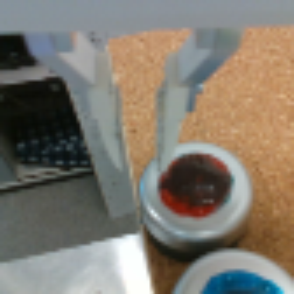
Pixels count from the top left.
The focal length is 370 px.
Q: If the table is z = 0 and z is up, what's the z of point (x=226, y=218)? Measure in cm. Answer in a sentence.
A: Its height is 3.6 cm.
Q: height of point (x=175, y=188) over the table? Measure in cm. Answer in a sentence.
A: It's 4.4 cm up.
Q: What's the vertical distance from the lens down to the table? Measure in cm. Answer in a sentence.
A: The camera is at 22.4 cm.
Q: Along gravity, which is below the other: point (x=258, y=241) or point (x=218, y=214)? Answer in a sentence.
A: It's point (x=258, y=241).
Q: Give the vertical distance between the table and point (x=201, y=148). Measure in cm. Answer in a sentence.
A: Its height is 3.9 cm.
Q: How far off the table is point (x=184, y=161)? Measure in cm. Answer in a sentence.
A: Its height is 4.4 cm.
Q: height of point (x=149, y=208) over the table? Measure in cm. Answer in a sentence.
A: It's 3.7 cm up.
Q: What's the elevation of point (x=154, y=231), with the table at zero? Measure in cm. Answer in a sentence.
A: It's 2.6 cm up.
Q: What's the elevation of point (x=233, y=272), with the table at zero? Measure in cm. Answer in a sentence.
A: It's 4.1 cm up.
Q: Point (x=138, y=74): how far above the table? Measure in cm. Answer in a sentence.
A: Its height is 0.0 cm.
